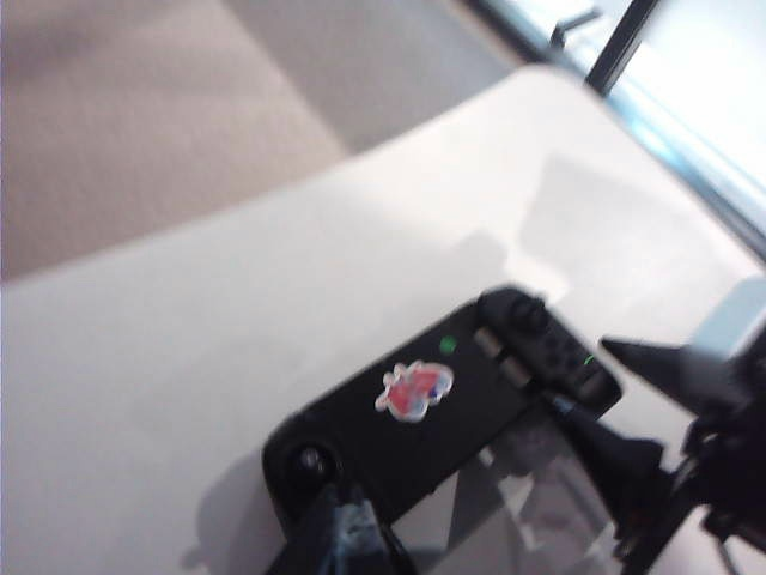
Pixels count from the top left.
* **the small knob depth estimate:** 28.9cm
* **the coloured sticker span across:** 3.6cm
